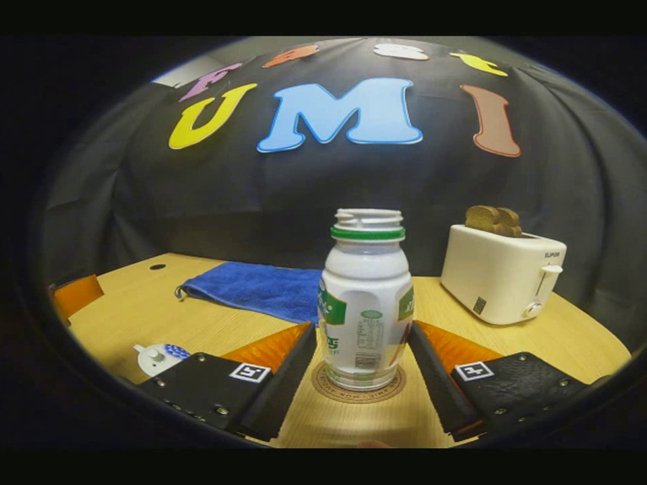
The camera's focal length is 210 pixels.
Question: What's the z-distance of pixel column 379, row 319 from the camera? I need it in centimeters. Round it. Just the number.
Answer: 10

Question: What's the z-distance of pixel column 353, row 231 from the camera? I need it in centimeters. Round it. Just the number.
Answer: 10

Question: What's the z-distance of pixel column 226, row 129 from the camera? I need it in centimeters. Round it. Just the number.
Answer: 43

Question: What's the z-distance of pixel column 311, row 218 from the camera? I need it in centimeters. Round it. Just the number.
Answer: 44

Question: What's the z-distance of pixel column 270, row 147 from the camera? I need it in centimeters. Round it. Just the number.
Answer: 41

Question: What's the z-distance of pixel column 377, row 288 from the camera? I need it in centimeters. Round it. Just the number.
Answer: 10

